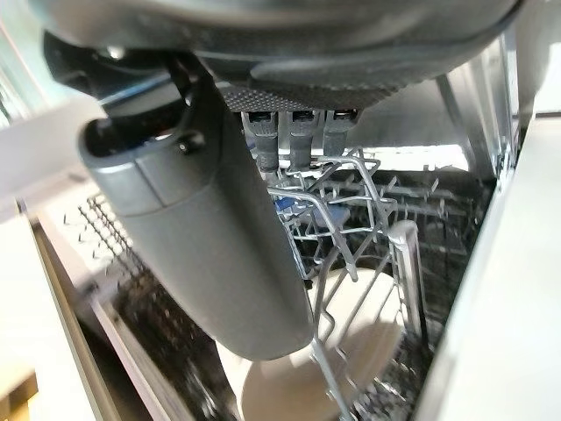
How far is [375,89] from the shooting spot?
6.8cm

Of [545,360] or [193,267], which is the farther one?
[545,360]

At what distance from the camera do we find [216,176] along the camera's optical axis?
57mm

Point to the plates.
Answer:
(368,343)

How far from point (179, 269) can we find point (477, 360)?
0.253m

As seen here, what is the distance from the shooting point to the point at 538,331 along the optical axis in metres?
0.216

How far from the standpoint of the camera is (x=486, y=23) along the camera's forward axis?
51 millimetres

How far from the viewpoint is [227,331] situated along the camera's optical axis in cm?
8.4

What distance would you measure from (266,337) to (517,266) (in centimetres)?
31.6

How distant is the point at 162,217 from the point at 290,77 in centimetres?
4.2

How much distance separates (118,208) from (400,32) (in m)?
0.069

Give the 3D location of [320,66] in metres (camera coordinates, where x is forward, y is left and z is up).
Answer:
(0.054, -0.008, 0.031)

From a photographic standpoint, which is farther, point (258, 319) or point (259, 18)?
point (258, 319)

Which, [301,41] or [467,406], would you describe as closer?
[301,41]

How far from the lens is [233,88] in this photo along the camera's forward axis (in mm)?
68

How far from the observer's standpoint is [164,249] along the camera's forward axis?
65 mm

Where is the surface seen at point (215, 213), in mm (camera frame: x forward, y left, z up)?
(60, 15, 1)

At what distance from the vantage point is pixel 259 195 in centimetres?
7.0
